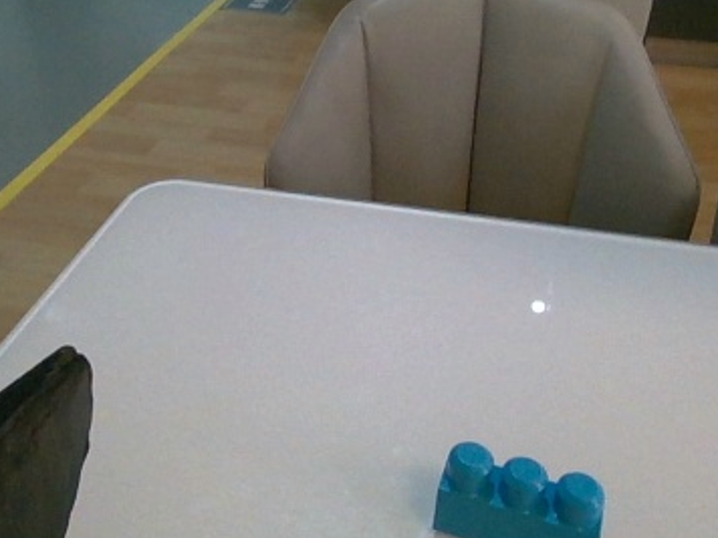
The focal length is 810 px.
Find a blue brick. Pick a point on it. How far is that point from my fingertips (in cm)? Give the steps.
Where the fingertips would meet: pixel (413, 381), depth ≈ 10.2 cm
Blue brick: pixel (517, 512), depth ≈ 45.2 cm
Forward = object depth - fingertip depth = 45.2 - 10.2 = 35.0 cm
Right of the fingertips ≈ 9.0 cm
Down from the fingertips ≈ 14.8 cm
Distance = √(forward² + right² + down²) = √(35.0² + 9.0² + 14.8²) = 39.1 cm
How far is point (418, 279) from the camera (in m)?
0.751
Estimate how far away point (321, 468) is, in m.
0.532
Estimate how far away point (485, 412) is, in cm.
58.0
